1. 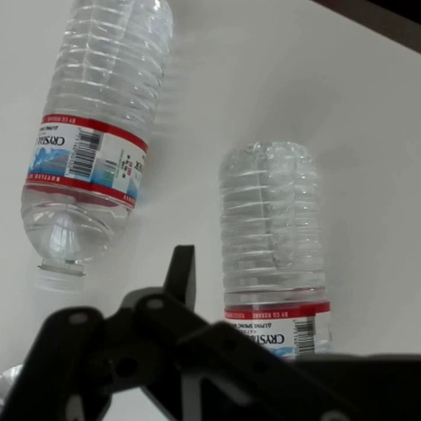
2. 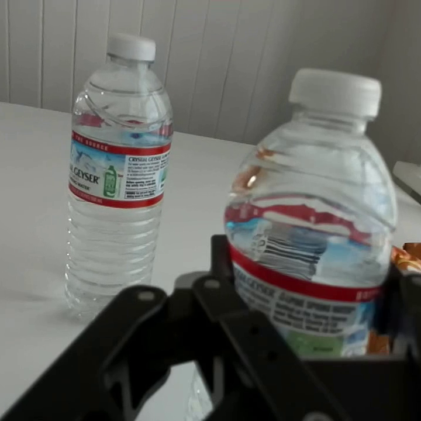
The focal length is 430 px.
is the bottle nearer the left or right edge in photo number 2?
Left
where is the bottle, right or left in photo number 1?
Right
